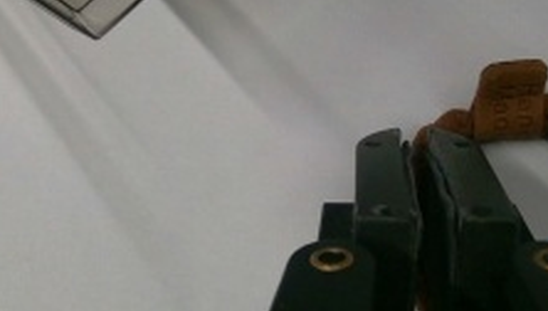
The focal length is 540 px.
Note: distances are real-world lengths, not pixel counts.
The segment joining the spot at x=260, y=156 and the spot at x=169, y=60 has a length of 4cm.
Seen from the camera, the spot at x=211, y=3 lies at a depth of 14cm.
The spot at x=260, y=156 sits 12cm from the camera.
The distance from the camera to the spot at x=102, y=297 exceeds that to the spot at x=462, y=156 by 4cm.
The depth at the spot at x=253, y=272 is 12cm.
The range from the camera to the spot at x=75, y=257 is 13cm.
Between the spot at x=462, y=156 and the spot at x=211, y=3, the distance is 8cm.
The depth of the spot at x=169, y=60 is 14cm.
